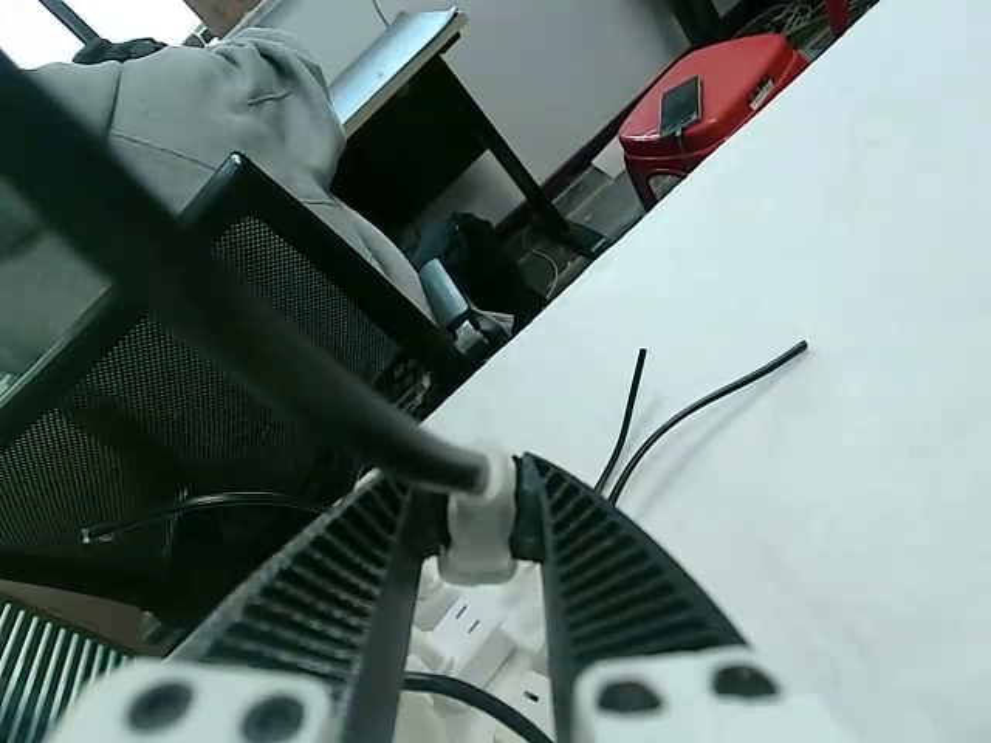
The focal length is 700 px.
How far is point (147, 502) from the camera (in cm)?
74.4
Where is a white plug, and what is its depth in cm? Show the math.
Position in the image: (479, 528)
Edge pixels: (448, 514), (514, 514)
Apparent size = 514 - 448 = 66 px
Real size: about 1.2 cm
Depth = focal length * real size / apparent size = 700 * 1.2 / 66 = 12.7 cm
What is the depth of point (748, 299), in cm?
34.9
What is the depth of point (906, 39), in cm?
40.1
